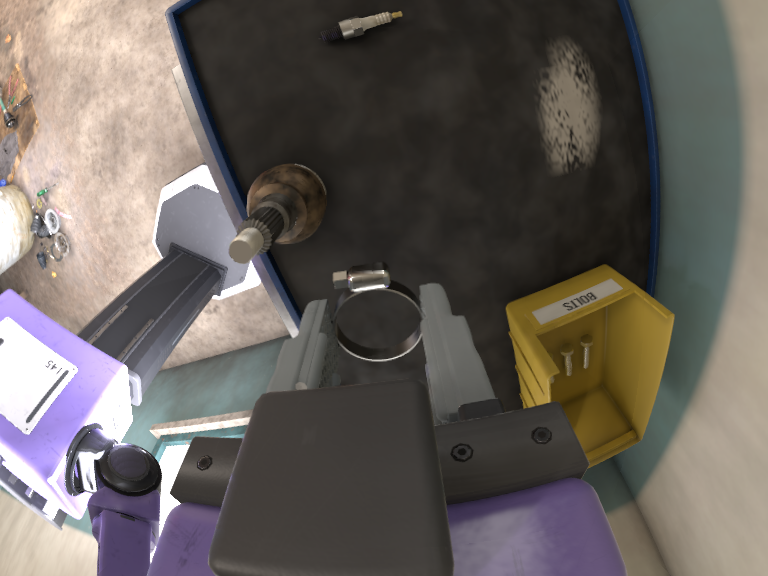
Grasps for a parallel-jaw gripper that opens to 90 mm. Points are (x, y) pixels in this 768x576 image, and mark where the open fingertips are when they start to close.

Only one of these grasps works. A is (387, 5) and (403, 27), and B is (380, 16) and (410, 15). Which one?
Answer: A

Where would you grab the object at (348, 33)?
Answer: [[355, 9], [369, 45]]

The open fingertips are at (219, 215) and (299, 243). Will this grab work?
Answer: Yes

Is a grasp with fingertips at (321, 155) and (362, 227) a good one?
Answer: No

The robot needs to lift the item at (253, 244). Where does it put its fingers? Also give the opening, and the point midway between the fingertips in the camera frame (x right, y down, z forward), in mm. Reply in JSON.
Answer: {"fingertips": [[223, 200], [301, 251]], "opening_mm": 61, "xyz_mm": [-77, -39, 198]}

